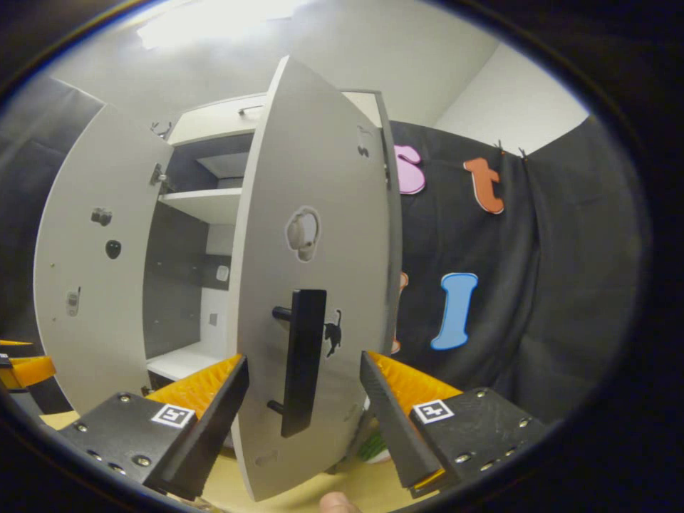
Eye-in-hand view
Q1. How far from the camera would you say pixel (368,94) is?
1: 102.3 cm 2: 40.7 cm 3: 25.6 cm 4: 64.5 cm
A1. 2

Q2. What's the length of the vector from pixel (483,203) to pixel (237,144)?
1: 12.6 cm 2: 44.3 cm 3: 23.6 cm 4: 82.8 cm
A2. 4

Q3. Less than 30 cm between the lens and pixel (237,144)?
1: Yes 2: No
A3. 2

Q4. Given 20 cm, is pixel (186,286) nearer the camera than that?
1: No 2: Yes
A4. 1

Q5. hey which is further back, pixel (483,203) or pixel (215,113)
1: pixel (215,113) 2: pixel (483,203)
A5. 2

